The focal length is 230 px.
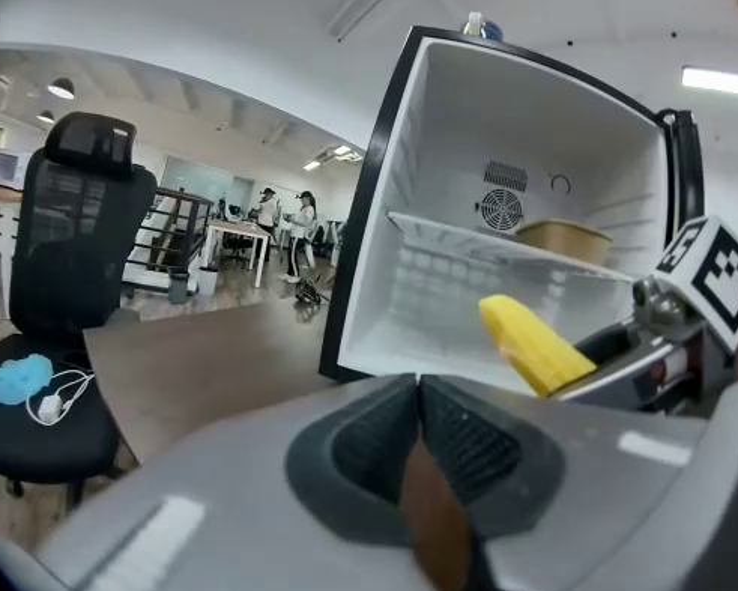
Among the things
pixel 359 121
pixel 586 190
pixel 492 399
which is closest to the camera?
pixel 492 399

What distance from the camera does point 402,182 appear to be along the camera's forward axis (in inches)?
10.80

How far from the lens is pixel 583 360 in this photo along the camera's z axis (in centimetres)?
13.1

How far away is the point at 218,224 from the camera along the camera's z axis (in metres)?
2.595

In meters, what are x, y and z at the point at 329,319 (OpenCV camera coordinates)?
(-0.043, 0.027, 0.253)

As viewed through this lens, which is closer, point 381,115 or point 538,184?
point 381,115

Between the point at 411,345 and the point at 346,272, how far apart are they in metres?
0.152

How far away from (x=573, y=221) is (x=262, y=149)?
18.094 ft

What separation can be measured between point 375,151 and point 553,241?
250 mm

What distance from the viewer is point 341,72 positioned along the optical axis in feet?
7.005

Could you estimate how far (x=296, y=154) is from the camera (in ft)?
13.561

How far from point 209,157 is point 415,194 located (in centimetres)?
519.2

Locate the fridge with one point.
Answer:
(439, 254)

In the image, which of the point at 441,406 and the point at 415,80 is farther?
the point at 415,80

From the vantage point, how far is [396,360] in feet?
0.898

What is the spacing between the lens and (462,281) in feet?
1.341

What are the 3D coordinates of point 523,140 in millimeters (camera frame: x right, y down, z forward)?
(272, -276, 287)

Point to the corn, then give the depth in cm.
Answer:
(532, 343), 14.4 cm

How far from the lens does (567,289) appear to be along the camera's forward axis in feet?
1.134
